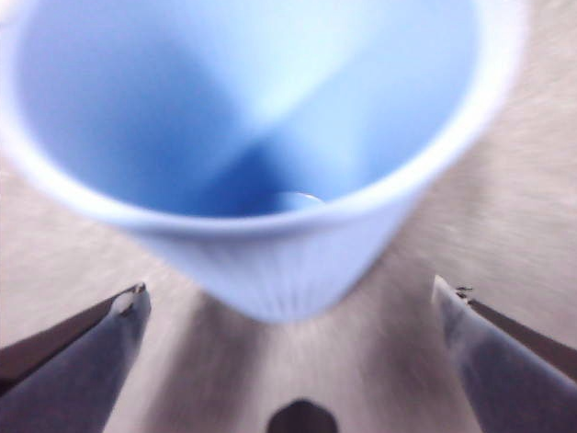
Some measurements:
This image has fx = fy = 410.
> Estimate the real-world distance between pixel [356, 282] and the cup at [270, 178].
5.3 cm
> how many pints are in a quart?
two pints
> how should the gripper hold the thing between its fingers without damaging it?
close the fingers gently around the sides so the thin wall doesn't get squashed.
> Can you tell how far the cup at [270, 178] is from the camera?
16.4 cm
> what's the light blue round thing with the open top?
it's a cup that narrows toward the bottom.
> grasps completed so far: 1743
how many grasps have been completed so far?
1743 grasps have been completed so far.
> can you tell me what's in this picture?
a light blue cup sits between two dark gripper fingers above a blurry greyish surface.
